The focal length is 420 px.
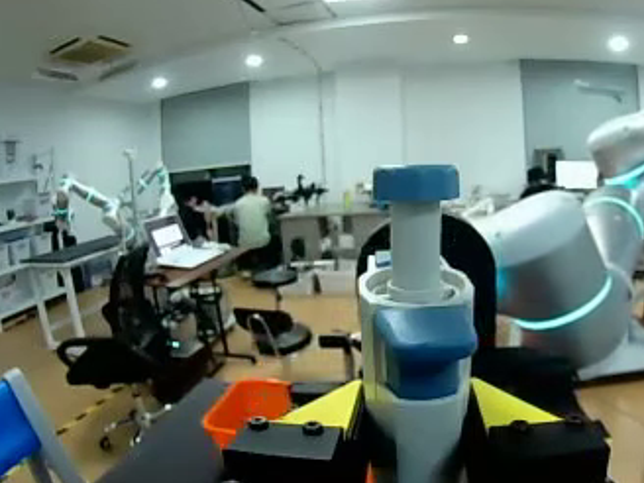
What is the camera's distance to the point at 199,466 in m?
0.573

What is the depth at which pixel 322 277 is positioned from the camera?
12.680ft

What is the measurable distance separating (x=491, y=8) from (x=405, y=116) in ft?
6.631

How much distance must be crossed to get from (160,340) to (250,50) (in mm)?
3373

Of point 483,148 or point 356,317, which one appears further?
point 483,148

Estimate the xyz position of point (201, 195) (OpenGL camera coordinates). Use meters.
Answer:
(-1.811, 0.659, -5.999)

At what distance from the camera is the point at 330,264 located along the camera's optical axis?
400.2 cm

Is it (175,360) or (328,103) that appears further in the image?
(328,103)

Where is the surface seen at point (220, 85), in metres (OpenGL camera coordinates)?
(-1.532, 2.191, -5.601)

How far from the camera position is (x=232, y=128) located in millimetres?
5702

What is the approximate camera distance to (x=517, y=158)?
478.6 centimetres

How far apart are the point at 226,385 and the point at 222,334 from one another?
1955 mm

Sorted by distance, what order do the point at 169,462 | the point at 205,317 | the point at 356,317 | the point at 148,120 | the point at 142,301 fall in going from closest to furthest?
the point at 169,462, the point at 142,301, the point at 205,317, the point at 356,317, the point at 148,120

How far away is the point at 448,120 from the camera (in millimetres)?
4925

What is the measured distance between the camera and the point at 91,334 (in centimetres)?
323.8

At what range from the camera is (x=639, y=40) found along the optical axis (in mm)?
3130

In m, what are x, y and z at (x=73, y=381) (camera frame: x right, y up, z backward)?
(-1.132, -0.606, -1.537)

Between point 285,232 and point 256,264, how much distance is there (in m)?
0.892

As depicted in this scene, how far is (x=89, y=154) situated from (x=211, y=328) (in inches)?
137.97

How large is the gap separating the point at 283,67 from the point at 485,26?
8.508ft

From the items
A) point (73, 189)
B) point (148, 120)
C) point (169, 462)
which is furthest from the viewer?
point (148, 120)

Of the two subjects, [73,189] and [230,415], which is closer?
[230,415]

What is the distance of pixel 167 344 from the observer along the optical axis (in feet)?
6.754
